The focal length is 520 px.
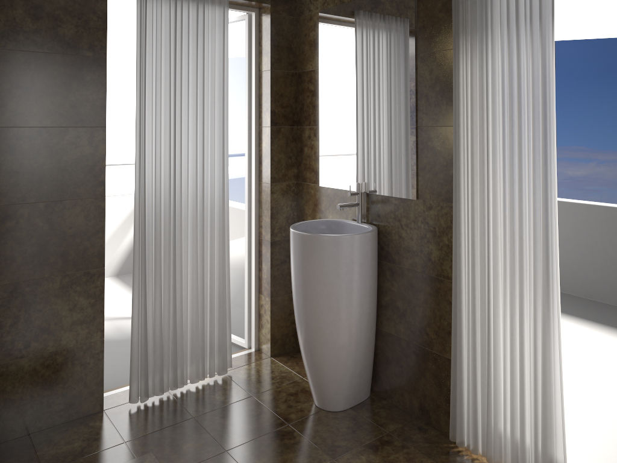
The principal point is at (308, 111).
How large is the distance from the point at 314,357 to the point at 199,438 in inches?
24.7

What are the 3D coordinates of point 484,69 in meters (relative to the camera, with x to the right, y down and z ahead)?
(0.76, -0.18, 2.25)

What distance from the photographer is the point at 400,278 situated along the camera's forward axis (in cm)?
265

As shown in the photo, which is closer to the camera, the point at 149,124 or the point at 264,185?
the point at 149,124

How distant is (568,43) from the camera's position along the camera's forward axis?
15.1 m

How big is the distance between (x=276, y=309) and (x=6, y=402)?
1.48m

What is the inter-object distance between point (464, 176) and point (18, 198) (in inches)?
80.8

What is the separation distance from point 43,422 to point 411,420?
5.75ft

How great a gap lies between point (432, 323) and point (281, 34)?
189 cm

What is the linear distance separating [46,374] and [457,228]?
2044 mm

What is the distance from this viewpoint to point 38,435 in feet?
7.91

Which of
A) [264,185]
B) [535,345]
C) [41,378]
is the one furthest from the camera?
[264,185]

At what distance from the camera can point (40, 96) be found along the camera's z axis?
2483mm

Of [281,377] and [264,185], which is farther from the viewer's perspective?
[264,185]

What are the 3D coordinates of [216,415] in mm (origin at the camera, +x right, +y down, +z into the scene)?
(-458, 1502, 2580)

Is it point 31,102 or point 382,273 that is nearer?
point 31,102

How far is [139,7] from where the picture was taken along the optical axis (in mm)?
2740

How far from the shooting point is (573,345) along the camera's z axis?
346 centimetres

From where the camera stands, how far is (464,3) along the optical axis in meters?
2.33

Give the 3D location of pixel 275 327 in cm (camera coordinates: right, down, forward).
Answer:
(-21, 135, 325)

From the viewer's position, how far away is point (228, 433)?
242cm

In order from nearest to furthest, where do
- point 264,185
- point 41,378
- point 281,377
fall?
point 41,378
point 281,377
point 264,185

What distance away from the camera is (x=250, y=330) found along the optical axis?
337 cm
